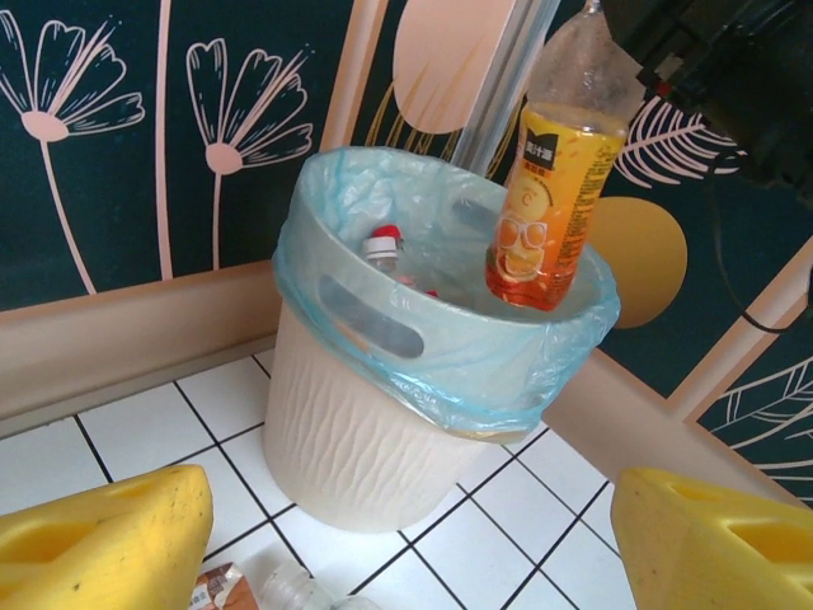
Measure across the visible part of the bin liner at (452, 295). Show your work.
Actual size: about 24.3 cm
Edges: (296, 187), (570, 377)
Apparent size = sqrt((570 - 296)^2 + (377 - 187)^2) = 333 px
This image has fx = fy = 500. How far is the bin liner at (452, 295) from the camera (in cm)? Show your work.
Depth = focal length * actual size / apparent size = 500 * 24.3 / 333 = 36.5 cm
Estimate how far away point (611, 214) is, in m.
0.66
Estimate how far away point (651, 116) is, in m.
0.60
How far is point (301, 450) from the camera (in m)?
0.46
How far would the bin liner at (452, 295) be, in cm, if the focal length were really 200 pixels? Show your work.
Depth = focal length * actual size / apparent size = 200 * 24.3 / 333 = 14.6 cm
